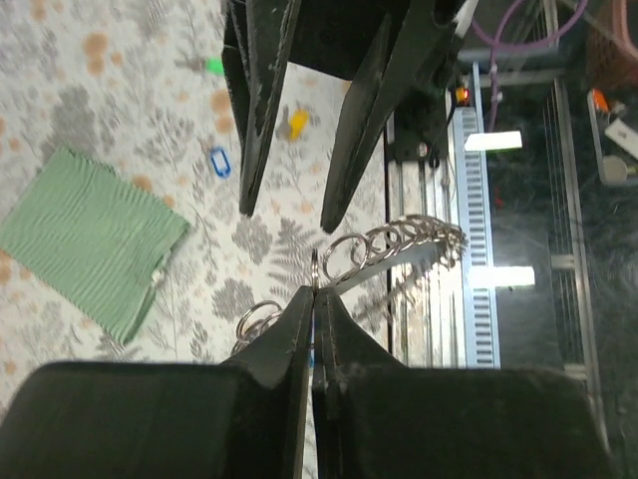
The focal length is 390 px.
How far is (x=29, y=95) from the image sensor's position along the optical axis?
0.649m

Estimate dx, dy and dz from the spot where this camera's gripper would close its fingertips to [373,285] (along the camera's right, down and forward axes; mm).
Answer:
(72, 35, 360)

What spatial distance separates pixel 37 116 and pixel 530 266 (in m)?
0.791

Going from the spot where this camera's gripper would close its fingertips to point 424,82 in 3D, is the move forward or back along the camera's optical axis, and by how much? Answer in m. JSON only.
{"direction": "forward", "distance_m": 0.278}

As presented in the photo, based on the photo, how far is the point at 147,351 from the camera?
0.537 meters

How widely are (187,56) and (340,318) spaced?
64.3 cm

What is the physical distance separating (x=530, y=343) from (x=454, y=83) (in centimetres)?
36.5

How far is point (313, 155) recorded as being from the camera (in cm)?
55.4

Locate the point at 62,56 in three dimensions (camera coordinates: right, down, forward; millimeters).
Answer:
(-443, -321, 654)

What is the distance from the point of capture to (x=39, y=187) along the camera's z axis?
0.591 meters

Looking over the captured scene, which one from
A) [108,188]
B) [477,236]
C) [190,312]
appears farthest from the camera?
[108,188]

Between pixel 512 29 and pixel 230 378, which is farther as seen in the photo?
pixel 512 29

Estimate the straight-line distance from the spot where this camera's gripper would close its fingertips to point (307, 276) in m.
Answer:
0.376

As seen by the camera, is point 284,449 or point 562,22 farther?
point 562,22

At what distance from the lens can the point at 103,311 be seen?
54.5 cm

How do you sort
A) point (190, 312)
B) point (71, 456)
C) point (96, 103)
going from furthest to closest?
point (96, 103), point (190, 312), point (71, 456)

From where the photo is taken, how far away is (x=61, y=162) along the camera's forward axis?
0.592m

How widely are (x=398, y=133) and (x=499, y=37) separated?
20.9 cm

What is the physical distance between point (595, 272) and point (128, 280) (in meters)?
0.616

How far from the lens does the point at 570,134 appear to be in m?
0.508

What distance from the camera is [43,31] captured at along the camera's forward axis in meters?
0.670

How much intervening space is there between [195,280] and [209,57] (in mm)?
354

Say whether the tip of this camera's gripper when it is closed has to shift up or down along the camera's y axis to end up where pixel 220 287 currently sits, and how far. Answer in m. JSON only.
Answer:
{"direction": "down", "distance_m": 0.041}

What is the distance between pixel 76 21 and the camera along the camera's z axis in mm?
663

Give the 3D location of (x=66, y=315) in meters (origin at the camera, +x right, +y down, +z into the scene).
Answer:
(-0.376, 0.105, 0.565)

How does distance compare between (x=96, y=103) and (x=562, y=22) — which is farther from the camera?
(x=96, y=103)

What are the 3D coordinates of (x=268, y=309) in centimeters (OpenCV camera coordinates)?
(-7.1, 8.8, 52.3)
